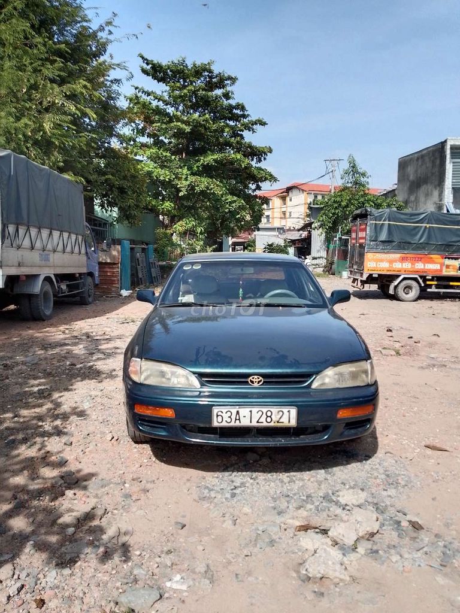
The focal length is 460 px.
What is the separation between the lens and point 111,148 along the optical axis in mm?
16484

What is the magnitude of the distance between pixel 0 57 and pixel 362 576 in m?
14.6

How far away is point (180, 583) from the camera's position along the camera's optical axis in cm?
203

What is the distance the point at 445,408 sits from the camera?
14.4 feet

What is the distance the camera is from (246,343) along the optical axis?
118 inches

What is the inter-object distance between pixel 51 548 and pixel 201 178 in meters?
19.0

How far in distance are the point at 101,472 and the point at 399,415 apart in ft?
8.53

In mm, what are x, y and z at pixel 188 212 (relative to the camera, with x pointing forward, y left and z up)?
(21406, 1932, 4351)

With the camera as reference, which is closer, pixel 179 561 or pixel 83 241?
pixel 179 561

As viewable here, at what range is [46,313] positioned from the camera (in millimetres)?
9273

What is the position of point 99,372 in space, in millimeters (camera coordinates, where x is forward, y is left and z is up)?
(5375, 1525, -771)

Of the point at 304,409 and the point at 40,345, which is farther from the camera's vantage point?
the point at 40,345

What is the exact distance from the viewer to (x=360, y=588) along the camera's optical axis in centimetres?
200

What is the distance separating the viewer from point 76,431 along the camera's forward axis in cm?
367

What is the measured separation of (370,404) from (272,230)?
4878 cm

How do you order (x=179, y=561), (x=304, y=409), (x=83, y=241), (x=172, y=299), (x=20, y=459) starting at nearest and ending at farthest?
(x=179, y=561), (x=304, y=409), (x=20, y=459), (x=172, y=299), (x=83, y=241)

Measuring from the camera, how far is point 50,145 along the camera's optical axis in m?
12.9

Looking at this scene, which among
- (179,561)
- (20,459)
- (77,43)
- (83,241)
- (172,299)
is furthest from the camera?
(77,43)

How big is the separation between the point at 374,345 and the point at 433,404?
9.36ft

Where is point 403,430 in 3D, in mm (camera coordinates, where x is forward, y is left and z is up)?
(3793, -1431, -1017)

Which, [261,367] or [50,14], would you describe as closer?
[261,367]

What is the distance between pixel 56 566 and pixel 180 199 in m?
20.2

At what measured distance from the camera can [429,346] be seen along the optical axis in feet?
24.2
